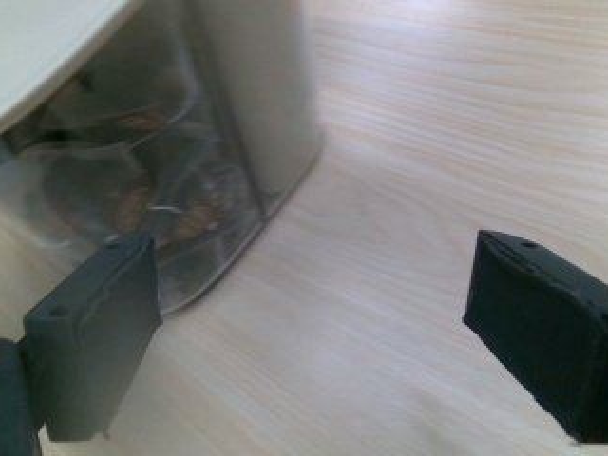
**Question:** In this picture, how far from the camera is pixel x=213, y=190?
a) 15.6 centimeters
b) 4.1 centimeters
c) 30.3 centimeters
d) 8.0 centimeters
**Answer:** a

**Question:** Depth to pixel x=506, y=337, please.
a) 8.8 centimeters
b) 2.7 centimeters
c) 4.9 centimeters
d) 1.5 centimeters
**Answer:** a

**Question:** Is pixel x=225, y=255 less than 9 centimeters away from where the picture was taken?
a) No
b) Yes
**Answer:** a

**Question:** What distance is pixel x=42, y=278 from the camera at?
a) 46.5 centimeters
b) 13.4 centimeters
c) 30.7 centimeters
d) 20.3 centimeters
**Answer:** d

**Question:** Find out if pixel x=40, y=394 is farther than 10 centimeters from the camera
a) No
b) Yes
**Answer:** a

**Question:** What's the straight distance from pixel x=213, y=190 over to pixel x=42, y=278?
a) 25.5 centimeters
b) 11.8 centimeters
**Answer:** b

